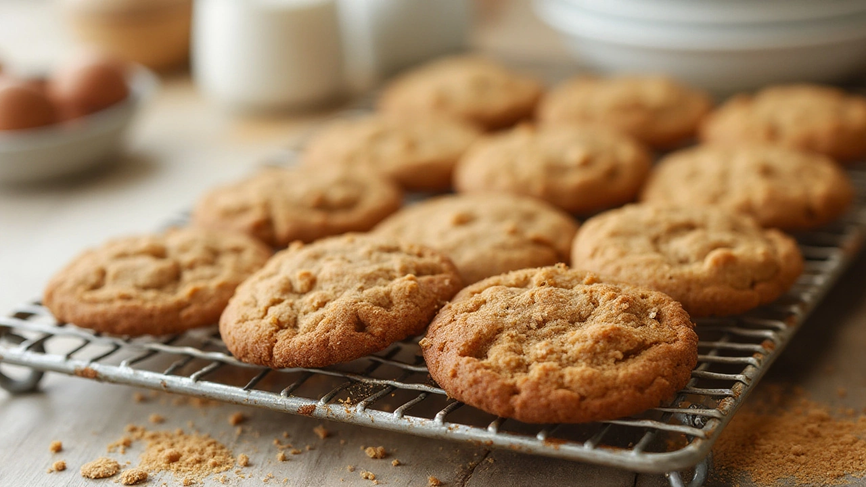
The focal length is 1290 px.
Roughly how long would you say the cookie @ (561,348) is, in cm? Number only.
8.8
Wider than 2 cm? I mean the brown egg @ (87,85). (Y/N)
Y
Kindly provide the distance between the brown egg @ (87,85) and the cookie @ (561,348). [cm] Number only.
35.1
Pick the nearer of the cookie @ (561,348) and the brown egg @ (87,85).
cookie
